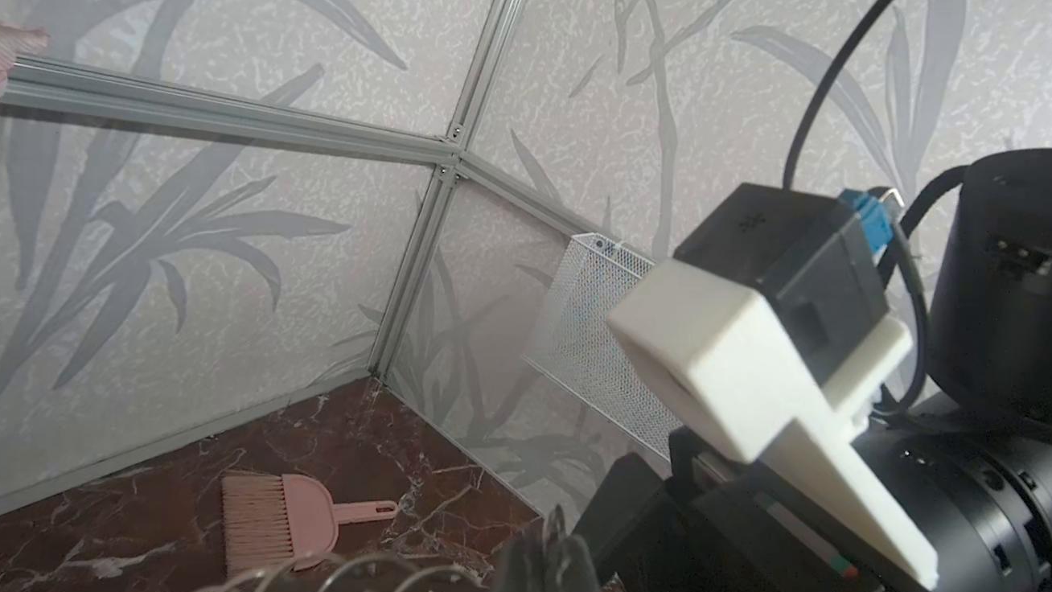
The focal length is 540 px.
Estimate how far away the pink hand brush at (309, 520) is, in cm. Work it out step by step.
Physical span ≈ 18.8 cm
Edge pixels: (223, 524), (394, 517)
Apparent span = √((394 − 223)² + (524 − 517)²) = 171 px
Depth = focal length × physical span / apparent span = 540 × 18.8 / 171 = 59.4 cm
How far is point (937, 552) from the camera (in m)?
0.136
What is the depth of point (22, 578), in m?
0.463
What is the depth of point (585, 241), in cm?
74.1
